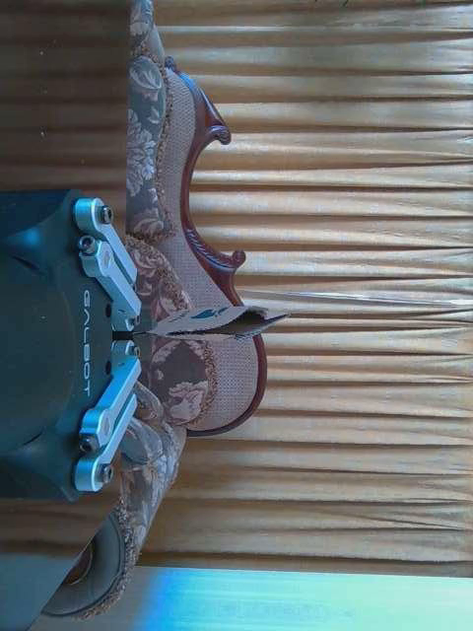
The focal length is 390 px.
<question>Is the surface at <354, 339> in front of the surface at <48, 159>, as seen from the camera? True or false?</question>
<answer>False</answer>
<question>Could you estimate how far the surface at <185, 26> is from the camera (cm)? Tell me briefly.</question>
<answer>Around 223 cm.</answer>
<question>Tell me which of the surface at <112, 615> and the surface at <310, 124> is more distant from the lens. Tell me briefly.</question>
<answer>Probably the surface at <310, 124>.</answer>
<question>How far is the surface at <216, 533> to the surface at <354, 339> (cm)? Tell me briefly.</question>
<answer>142 cm</answer>
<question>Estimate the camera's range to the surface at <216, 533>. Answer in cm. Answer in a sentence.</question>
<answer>It's roughly 228 cm from the lens.</answer>
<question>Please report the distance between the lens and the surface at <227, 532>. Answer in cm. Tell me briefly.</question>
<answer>About 229 cm from the camera.</answer>
